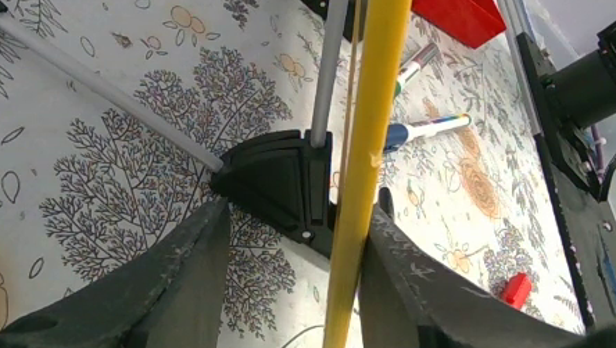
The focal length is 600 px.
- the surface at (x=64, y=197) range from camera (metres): 0.159
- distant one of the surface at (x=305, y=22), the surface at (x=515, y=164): surface at (x=515, y=164)
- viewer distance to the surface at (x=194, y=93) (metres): 0.217
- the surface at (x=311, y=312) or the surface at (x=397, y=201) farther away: surface at (x=397, y=201)
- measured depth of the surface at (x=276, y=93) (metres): 0.258
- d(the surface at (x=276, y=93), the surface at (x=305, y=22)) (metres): 0.066
